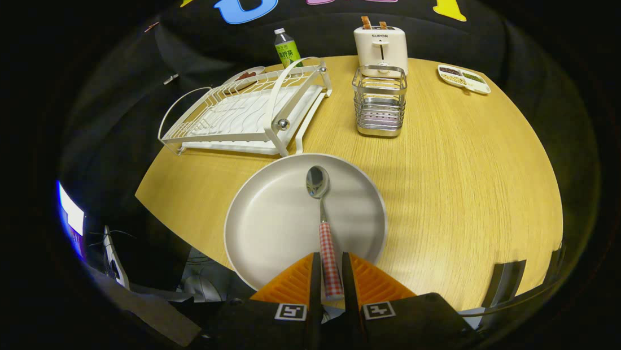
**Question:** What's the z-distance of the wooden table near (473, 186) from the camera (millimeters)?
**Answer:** 165

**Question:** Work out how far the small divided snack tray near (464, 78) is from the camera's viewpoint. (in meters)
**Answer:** 0.290

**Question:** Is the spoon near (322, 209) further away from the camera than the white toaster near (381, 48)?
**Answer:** Nope.

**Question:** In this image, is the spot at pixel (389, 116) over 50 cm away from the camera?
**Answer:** Nope.

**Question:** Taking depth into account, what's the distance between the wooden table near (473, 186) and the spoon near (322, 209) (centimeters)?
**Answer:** 19.5

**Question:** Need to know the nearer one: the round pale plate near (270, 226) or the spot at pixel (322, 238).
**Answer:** spot at pixel (322, 238)

